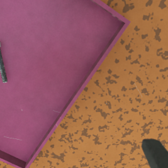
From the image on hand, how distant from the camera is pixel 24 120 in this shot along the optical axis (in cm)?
20.5

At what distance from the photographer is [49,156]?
0.748 ft

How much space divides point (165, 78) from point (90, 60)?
0.257ft

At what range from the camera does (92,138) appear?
0.222m

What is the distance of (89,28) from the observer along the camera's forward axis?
0.177m

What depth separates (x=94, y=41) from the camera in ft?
0.594

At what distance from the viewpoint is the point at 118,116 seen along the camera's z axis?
0.703 feet

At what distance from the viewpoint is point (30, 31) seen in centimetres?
17.4

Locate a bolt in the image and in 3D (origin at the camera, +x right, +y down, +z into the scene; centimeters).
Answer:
[0,60], at (-7.7, -2.2, 17.5)

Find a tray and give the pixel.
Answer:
[32, 50]

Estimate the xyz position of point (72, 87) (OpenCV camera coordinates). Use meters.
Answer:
(-0.012, 0.003, 0.195)

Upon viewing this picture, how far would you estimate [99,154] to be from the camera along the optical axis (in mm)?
231

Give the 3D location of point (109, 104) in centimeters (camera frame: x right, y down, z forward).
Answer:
(2.6, 2.2, 20.8)
